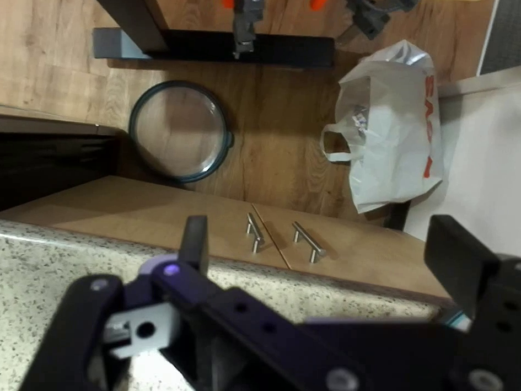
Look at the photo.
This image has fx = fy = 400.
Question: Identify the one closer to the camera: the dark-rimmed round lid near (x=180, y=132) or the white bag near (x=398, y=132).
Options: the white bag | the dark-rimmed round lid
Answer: the white bag

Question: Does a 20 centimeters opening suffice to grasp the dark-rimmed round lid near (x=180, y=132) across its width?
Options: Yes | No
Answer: No

